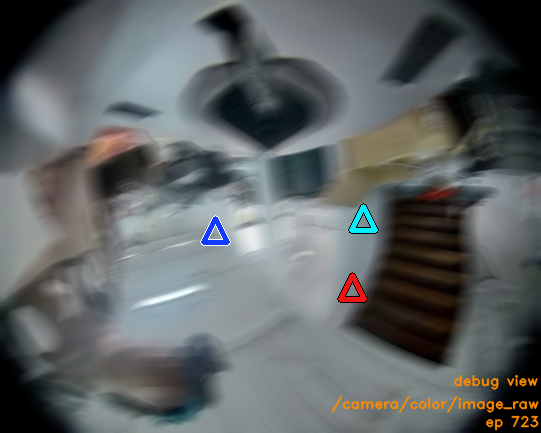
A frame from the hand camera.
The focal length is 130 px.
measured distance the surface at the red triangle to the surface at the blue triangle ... 510 cm
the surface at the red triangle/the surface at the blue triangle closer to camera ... the surface at the red triangle
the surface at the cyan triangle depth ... 120 cm
